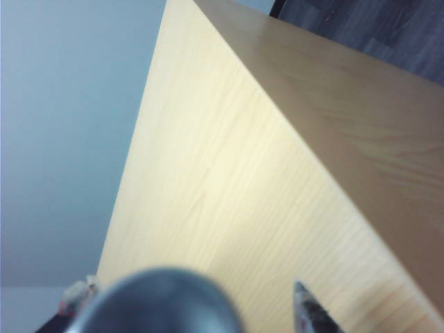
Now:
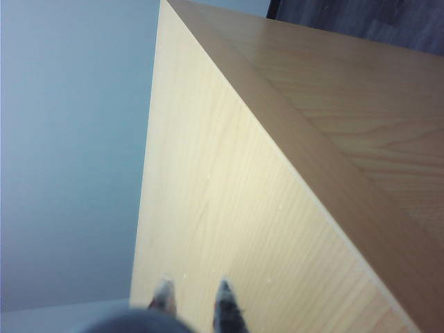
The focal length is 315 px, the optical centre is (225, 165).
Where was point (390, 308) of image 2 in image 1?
[426, 314]
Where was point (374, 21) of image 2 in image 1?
[372, 39]
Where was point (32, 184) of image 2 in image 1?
[4, 156]
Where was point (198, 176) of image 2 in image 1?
[197, 164]
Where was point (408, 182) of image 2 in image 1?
[426, 191]
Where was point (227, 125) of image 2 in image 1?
[240, 114]
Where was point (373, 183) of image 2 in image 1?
[396, 188]
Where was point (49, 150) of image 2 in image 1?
[26, 124]
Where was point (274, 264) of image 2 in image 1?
[282, 261]
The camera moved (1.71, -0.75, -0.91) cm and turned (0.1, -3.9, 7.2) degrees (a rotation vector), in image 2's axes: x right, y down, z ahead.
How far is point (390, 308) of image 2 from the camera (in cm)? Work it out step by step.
Same point in image 1: (426, 314)
Lens distortion: small
Corrected for the turn = (426, 314) rotated by (-0.1, 3.9, -7.2) degrees = (476, 293)
Disparity in x = 476 - 390 = 86 px
Pixels from centre = 476 - 225 = 251 px
Depth = (focal length × move right - pixels from centre × move ahead) / disparity = (315 × 1.71 - 251 × (-0.91)) / 86 = (538.65 - (-228.41)) / 86 = 767.06 / 86 = 8.9 cm
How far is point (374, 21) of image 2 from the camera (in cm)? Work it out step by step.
Same point in image 1: (372, 39)
Lens distortion: small
Corrected for the turn = (372, 39) rotated by (-0.1, 3.9, -7.2) degrees = (381, 16)
Disparity in x = 381 - 374 = 7 px, too small to triangulate
Depth by eye ≈ 105.5 cm
